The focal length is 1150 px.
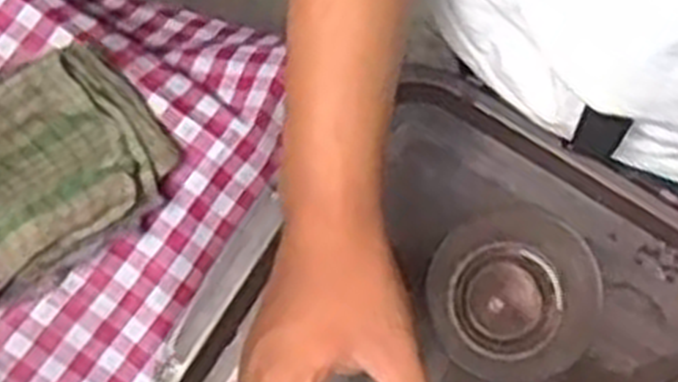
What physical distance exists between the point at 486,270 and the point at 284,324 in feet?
0.745

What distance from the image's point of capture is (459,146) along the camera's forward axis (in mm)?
732

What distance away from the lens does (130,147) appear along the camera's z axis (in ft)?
2.273

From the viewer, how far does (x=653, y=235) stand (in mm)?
714

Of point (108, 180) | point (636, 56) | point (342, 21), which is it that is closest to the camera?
point (636, 56)

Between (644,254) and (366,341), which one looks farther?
(644,254)

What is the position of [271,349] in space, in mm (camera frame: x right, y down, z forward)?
(-29, 69, 515)

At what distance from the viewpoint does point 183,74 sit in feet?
2.446

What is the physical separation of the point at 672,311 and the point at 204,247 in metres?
0.292

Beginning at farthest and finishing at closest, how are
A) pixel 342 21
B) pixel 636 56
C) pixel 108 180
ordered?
pixel 108 180, pixel 342 21, pixel 636 56

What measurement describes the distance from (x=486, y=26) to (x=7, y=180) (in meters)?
0.305

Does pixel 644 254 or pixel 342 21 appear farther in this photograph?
pixel 644 254

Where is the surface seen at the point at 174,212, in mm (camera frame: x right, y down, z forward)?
(-99, 12, 708)

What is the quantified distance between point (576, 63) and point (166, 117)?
1.042 feet

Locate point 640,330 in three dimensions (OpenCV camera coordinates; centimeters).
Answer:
(18.6, 8.6, 70.0)

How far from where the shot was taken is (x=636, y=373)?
0.708m

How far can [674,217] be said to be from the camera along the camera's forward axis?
27.80 inches

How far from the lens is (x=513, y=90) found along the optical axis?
2.036 feet

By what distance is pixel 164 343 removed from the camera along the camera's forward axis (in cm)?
70.9

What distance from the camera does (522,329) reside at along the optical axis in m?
0.697

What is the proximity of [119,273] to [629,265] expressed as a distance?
313 mm

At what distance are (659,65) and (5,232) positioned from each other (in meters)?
0.416

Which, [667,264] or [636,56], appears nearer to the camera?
[636,56]
